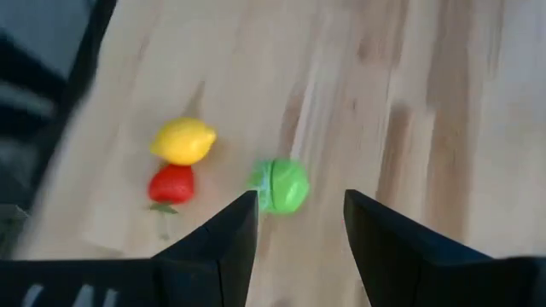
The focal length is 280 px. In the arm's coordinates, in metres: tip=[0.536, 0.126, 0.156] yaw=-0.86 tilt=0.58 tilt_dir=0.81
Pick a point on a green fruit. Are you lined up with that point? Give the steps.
Green fruit: at (281, 185)
Where the gripper would land: (299, 210)
Offset right in the image ≈ -0.016 m
Offset up in the image ≈ 0.019 m
Image right, in the arm's axes = (cos(yaw), sin(yaw)) = (cos(-0.86), sin(-0.86)) = (0.652, -0.758)
Image up, in the arm's axes = (-sin(yaw), cos(yaw)) = (0.758, 0.652)
Move = offset right × image right + offset up × image up = -0.016 × (0.652, -0.758) + 0.019 × (0.758, 0.652) = (0.004, 0.025) m
New position = tip + move = (0.536, 0.126) + (0.004, 0.025) = (0.540, 0.151) m
Length of the move = √(0.004² + 0.025²) = 0.025 m
Lined up (within 0.02 m)? 0.025 ≥ 0.02, so no
